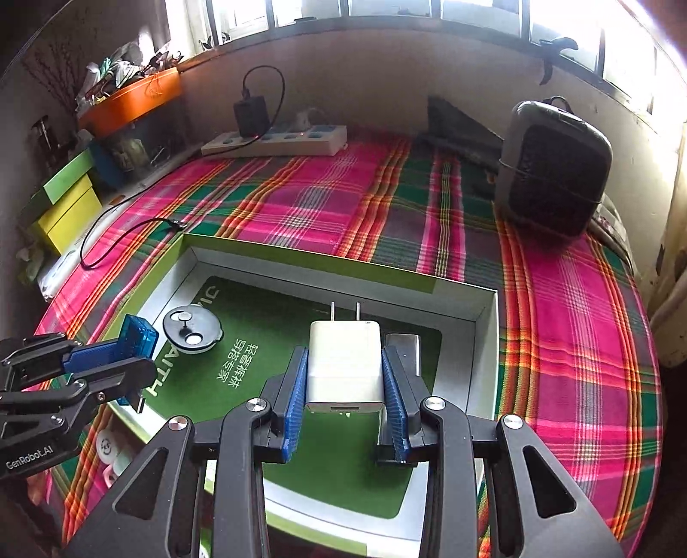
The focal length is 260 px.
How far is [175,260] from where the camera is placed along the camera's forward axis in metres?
0.193

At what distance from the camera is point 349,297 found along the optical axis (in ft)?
0.585

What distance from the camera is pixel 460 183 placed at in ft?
0.923

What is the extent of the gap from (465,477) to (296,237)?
0.713ft

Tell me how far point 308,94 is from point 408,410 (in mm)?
477

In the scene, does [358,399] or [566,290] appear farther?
[566,290]

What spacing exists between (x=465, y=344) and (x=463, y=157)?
303mm

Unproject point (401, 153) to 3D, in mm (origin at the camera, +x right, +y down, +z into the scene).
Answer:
(85, -192, 337)

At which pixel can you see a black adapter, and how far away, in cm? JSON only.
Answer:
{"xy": [251, 115], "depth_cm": 33.9}

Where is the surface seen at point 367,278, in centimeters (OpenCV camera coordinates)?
(1.6, -0.6, 16.3)

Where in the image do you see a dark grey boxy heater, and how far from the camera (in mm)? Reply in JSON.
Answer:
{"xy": [554, 168], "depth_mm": 163}

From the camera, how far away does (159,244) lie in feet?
0.815

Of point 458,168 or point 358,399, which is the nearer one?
point 358,399

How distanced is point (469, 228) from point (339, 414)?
0.200 metres

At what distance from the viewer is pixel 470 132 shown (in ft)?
0.973

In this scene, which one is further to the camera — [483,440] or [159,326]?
[159,326]

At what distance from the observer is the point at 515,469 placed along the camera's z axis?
0.147 ft

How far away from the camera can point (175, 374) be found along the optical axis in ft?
0.496

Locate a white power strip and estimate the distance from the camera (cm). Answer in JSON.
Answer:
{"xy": [279, 142], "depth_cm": 34.1}

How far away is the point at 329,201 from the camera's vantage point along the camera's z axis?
260mm
